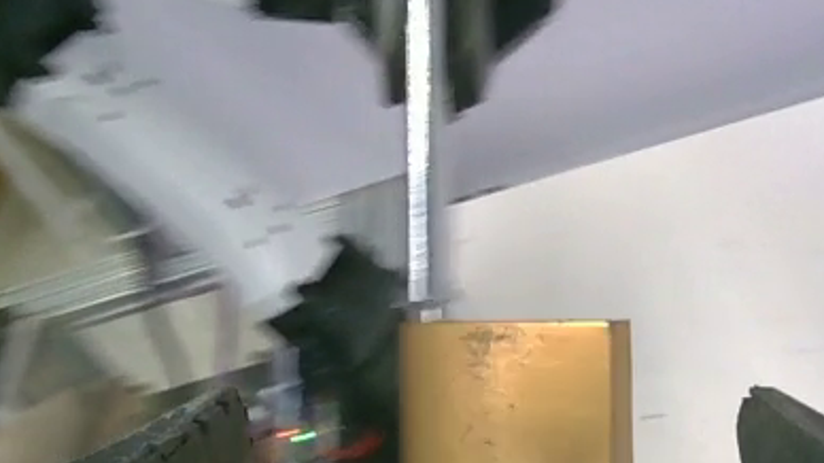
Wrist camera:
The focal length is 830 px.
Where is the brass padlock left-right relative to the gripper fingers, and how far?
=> 0.4 centimetres to the right or so.
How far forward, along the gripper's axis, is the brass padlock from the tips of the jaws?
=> Approximately 1.0 centimetres.
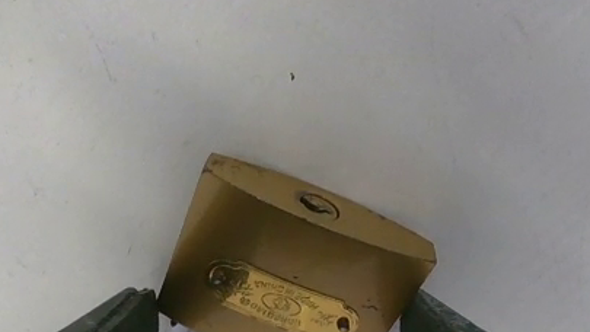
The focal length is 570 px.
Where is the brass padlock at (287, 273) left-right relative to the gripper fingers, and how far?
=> 0.2 centimetres to the right or so.
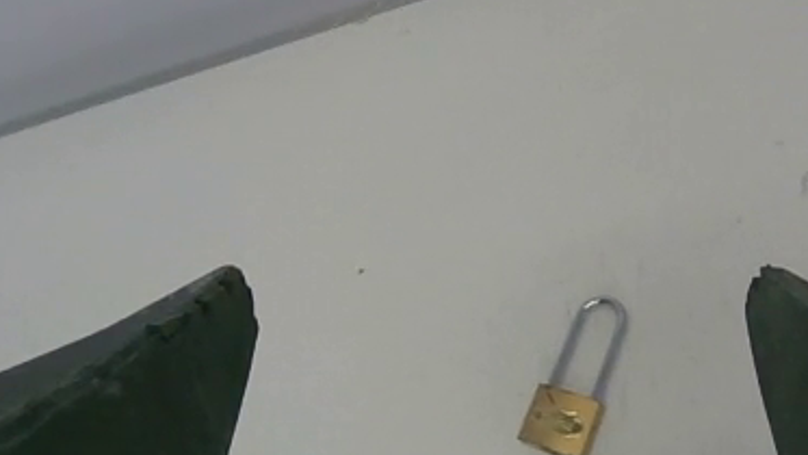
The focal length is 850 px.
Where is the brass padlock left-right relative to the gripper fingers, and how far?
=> 2.3 centimetres to the right or so.
